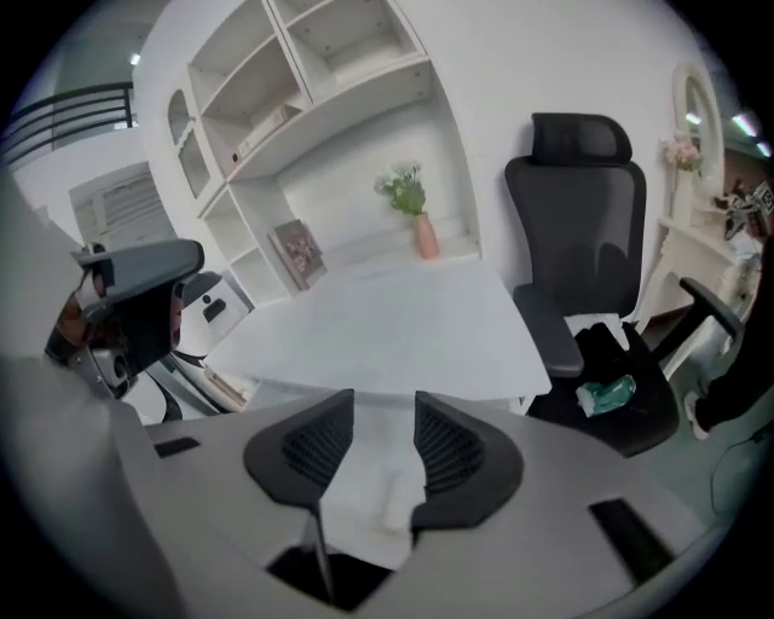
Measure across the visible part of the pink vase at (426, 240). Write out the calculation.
True size ≈ 13.6 cm
Edge pixels: (419, 214), (431, 258)
Size in the image = √((431 − 419)² + (258 − 214)²) = 46 px
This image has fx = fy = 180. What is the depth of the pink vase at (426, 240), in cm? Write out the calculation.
Distance = focal length × true size / size in the image = 180 × 13.6 / 46 = 53.2 cm
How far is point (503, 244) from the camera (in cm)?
60.7
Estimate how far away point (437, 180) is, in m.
0.553
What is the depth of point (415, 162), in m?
0.532
